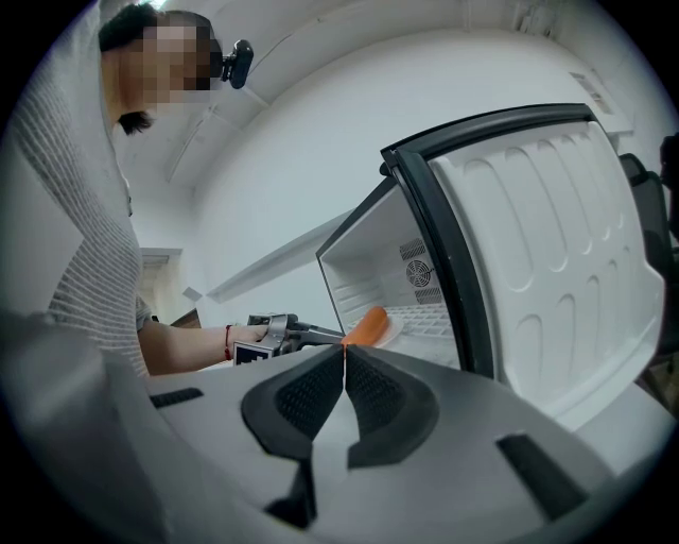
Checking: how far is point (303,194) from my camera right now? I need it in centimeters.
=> 101.4 cm
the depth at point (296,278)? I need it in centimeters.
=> 118.4 cm
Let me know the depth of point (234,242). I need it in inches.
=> 52.2 in
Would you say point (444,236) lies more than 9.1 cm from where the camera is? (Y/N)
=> Y
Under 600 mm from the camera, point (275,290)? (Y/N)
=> N
